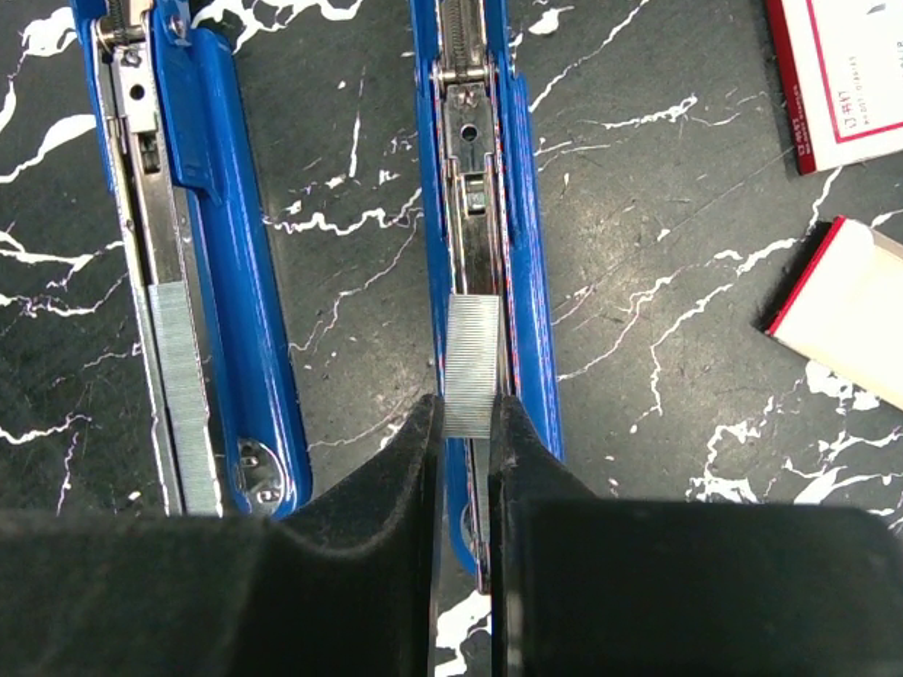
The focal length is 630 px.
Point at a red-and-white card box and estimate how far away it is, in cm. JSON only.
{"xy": [855, 26], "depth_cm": 16.7}
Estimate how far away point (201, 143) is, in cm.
17.3
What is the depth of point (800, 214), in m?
0.183
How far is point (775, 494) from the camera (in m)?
0.193
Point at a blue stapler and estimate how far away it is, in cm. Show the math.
Pixel: (162, 82)
Edge pixels: (127, 257), (264, 231)
Size in pixels = √((264 - 127)² + (257 - 231)²) = 139 px
Physical size ≈ 3.7 cm
Distance from the camera = focal length · physical size / size in pixels = 630 · 3.7 / 139 = 16.8 cm
